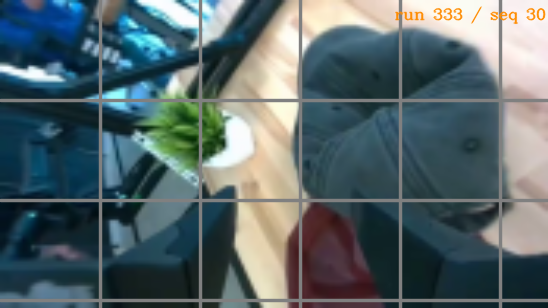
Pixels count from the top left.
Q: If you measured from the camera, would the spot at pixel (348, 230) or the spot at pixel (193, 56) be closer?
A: spot at pixel (348, 230)
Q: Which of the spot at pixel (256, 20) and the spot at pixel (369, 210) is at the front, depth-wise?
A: spot at pixel (369, 210)
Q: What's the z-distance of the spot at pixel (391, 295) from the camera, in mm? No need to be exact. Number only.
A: 78
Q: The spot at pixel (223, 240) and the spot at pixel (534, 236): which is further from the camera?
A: spot at pixel (534, 236)
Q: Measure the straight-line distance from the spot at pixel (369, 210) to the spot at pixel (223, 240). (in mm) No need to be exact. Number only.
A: 47
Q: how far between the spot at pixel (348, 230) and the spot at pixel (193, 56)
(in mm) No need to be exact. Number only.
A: 383
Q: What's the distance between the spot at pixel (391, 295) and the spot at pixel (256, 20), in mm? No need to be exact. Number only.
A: 499
